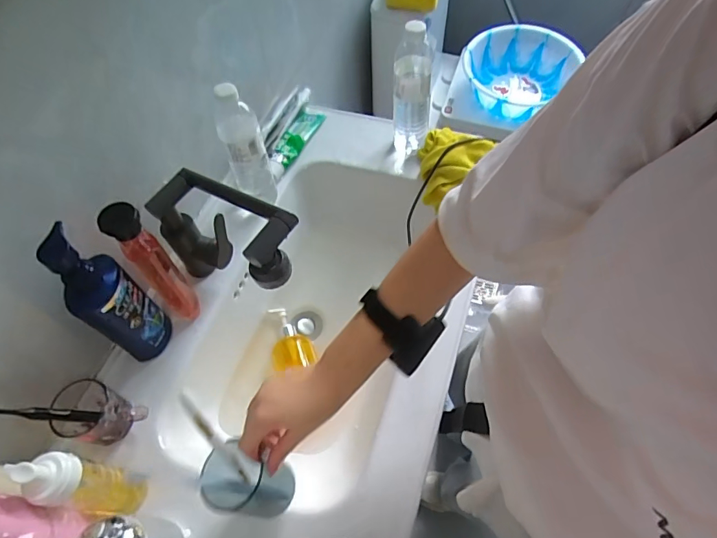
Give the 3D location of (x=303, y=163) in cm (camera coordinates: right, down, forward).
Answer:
(-9.9, -18.9, 80.3)

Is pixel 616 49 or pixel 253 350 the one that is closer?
pixel 616 49

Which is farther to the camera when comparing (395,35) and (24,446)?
(395,35)

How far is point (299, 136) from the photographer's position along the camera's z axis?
81.0 cm

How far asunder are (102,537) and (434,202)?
2.041 ft

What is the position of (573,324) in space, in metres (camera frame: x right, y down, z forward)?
(0.139, 0.036, 0.292)

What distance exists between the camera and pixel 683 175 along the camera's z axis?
0.210m

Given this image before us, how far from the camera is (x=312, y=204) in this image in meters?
0.800

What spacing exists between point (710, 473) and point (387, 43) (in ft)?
3.879

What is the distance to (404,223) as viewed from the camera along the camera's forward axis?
2.628ft

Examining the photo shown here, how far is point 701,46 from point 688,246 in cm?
8.8

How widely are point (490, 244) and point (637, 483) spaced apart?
18.3 centimetres

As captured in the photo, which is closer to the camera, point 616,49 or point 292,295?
point 616,49

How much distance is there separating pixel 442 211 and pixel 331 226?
411 mm

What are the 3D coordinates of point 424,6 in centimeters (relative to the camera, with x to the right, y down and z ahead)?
(15.7, -62.6, 107.4)

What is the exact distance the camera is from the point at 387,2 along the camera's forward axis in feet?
3.615

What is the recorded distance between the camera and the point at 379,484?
556mm

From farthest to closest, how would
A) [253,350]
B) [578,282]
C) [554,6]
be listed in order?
[554,6], [253,350], [578,282]

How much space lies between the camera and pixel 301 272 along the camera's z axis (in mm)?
797

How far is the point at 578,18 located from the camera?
1.417 meters

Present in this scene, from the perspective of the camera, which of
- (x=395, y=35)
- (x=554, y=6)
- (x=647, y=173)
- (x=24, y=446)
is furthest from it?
(x=554, y=6)

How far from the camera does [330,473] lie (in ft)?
2.053

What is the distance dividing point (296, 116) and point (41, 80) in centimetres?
41.5
